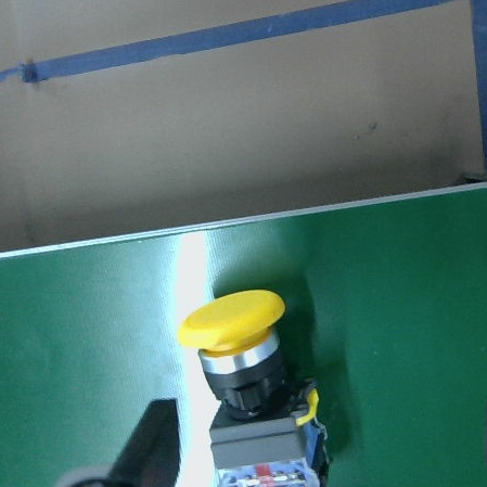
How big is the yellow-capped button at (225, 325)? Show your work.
Physical size: about 3.9 cm
Endpoints: (180, 341), (284, 306)
Apparent size = sqrt((284 - 180)^2 + (341 - 306)^2) = 110 px
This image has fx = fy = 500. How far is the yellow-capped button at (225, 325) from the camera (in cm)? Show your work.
Depth = focal length * physical size / apparent size = 500 * 3.9 / 110 = 17.7 cm
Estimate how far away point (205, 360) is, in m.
0.175
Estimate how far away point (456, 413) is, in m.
0.189
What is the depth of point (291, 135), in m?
0.258
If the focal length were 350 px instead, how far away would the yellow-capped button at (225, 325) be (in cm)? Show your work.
Depth = focal length * physical size / apparent size = 350 * 3.9 / 110 = 12.4 cm
